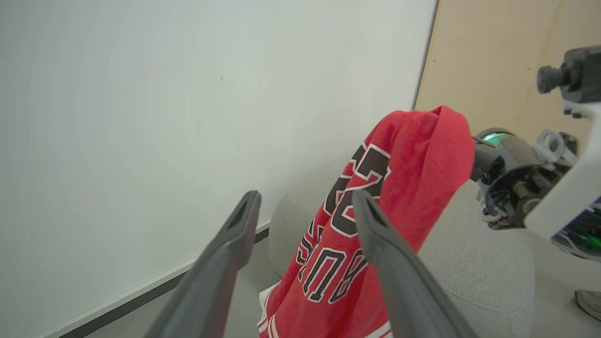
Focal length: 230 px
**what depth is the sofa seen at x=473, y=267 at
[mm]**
approx. 388 millimeters

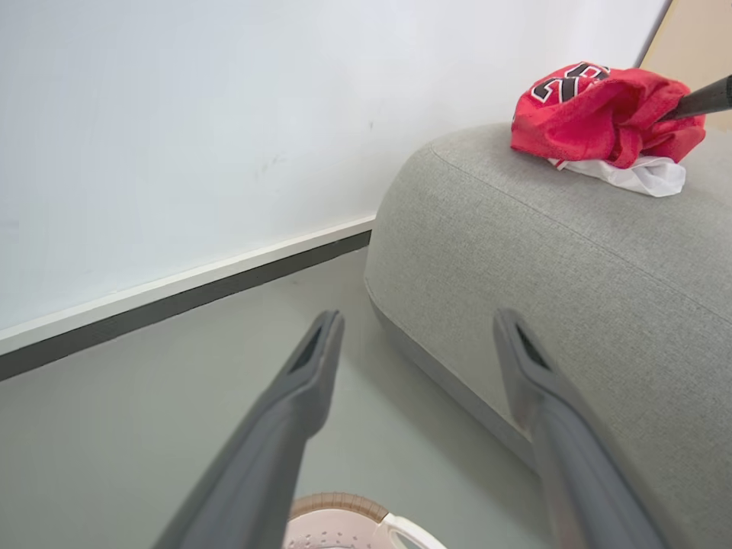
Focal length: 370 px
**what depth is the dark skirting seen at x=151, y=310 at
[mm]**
approx. 559 millimeters

